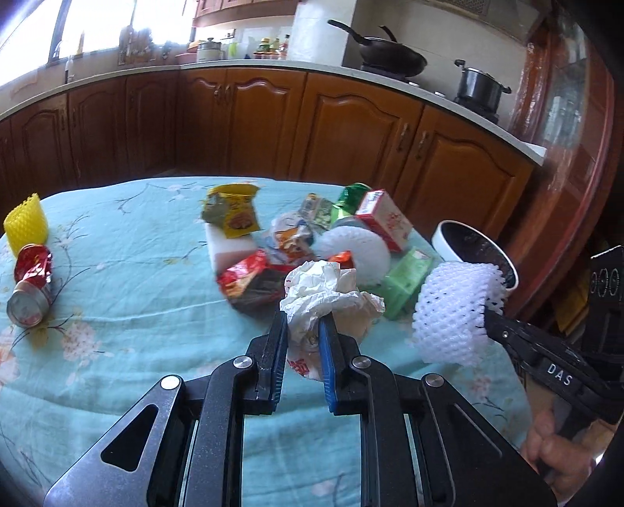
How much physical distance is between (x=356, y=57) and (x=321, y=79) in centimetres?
42.1

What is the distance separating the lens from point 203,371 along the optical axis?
0.165 meters

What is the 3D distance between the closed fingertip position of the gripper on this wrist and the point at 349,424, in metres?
0.106

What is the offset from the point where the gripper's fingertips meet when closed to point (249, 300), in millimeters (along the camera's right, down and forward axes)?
(-41, 1, 59)

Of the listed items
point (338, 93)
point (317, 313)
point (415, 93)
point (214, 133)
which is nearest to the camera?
point (317, 313)

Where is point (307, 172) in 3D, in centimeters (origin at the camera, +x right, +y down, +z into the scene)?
(2.8, -35.5, 98.1)

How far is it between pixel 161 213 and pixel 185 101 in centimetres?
125.1

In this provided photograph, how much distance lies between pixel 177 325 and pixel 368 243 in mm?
208

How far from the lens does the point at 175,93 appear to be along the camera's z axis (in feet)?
3.536

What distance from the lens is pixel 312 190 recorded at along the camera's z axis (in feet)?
1.465

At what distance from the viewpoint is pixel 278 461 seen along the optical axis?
0.122 meters

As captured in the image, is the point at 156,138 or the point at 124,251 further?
the point at 156,138

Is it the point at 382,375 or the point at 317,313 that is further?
the point at 317,313

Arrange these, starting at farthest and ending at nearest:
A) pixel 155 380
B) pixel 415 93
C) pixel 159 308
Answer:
1. pixel 415 93
2. pixel 159 308
3. pixel 155 380

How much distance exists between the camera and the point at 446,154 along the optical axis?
65.7cm

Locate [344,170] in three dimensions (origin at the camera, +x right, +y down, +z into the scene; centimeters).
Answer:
(17.1, -33.7, 89.1)

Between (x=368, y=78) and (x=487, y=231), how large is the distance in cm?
69.3

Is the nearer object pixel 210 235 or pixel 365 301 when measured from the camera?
pixel 365 301

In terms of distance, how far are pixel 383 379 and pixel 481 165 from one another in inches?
34.05

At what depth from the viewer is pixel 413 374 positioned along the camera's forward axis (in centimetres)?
18.8

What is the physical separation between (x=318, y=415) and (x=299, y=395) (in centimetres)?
2.3

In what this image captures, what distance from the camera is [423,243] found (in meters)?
0.369

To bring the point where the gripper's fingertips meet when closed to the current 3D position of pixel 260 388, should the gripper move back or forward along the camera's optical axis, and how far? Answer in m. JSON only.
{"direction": "back", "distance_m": 0.061}

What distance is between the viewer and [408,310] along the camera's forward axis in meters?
0.256

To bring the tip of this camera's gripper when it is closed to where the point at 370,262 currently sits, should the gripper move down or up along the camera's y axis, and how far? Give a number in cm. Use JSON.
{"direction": "up", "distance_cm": 2.8}

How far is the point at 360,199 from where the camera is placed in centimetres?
32.2

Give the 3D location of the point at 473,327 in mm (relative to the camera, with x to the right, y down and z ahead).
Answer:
(109, 45, 118)
